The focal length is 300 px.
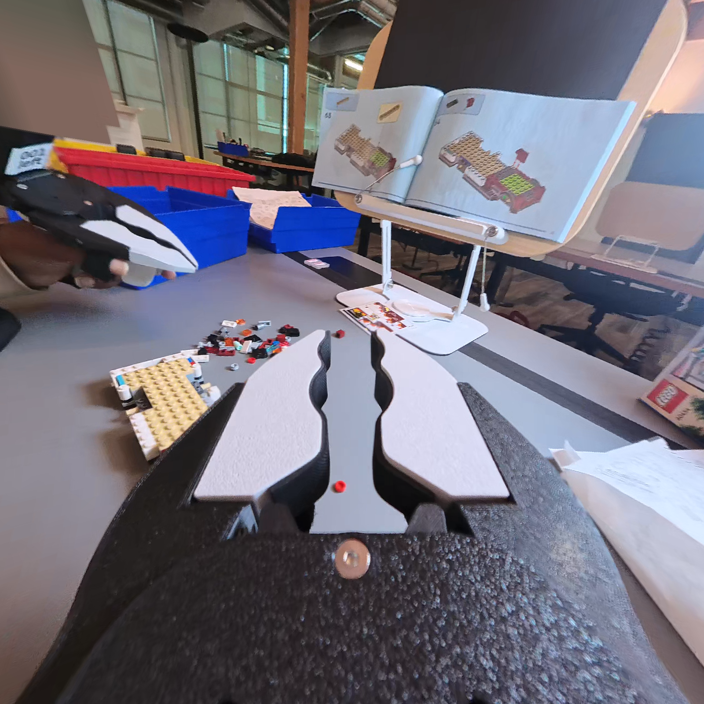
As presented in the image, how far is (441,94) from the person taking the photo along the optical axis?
352 mm

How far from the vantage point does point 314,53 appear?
4872 mm

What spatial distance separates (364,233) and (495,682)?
2752 mm

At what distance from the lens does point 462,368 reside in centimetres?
37.9

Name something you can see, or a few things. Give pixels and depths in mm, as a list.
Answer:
- instruction book [438,160]: 352 mm
- small red stud [338,486]: 215 mm

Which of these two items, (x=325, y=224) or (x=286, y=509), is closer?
(x=286, y=509)

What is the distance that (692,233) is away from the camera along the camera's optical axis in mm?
1139

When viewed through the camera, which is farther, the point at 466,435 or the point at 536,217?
the point at 536,217

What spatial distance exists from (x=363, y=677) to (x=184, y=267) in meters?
0.344

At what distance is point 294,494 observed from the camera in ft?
0.225

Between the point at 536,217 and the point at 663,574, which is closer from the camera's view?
the point at 663,574

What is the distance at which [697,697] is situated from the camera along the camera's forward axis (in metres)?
0.148

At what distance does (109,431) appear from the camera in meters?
0.228

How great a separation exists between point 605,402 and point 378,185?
1.303 ft

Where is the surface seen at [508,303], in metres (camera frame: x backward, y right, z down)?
(-2.924, 1.548, -0.477)

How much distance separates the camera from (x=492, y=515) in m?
0.059

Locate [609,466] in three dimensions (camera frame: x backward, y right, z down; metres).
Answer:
(-0.223, 0.194, 0.087)

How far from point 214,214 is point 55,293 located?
0.253m
